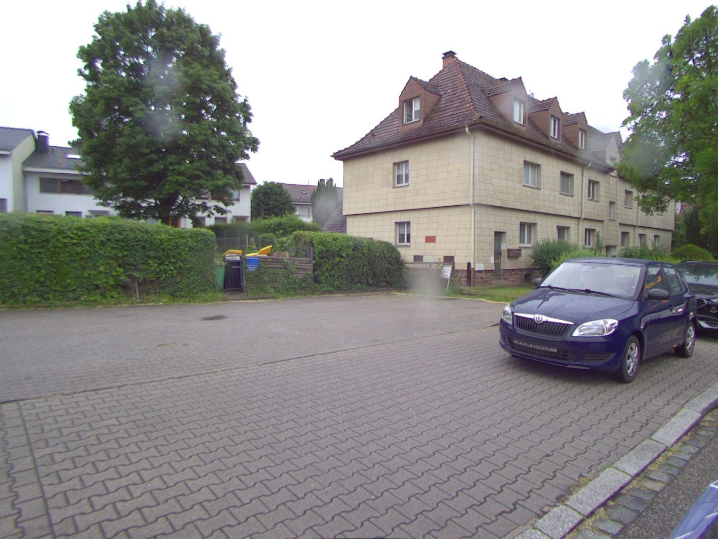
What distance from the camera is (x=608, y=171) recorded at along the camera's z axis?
2574cm

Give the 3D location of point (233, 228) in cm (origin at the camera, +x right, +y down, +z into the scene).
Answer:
(-890, -276, 3168)

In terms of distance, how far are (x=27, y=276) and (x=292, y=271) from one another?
23.0 feet

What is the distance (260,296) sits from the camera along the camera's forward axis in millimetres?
13435

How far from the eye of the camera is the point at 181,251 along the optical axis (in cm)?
1243

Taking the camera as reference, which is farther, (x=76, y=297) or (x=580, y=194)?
(x=580, y=194)

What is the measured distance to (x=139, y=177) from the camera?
26.1 metres

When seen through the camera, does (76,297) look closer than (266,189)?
Yes

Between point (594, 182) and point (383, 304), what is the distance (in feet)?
62.1

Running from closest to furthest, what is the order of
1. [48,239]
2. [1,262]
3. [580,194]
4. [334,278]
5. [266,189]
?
1. [1,262]
2. [48,239]
3. [334,278]
4. [580,194]
5. [266,189]

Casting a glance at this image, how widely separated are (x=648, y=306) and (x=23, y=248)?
1214cm

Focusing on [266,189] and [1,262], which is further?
[266,189]

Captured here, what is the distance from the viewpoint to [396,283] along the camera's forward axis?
18.1 meters

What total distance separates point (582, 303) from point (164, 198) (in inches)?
1168

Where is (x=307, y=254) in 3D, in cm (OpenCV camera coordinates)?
(-191, -54, 1647)

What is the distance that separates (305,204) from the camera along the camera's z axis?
188 ft

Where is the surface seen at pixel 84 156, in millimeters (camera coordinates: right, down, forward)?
(-16302, -6451, 26695)

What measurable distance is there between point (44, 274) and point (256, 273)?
5405mm

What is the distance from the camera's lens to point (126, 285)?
11847 mm

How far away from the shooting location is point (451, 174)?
1802 centimetres

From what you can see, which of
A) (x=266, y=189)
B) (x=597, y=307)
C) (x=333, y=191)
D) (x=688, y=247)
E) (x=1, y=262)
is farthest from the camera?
(x=266, y=189)

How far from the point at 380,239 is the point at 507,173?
233 inches

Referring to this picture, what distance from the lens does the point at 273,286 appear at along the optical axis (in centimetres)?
1436
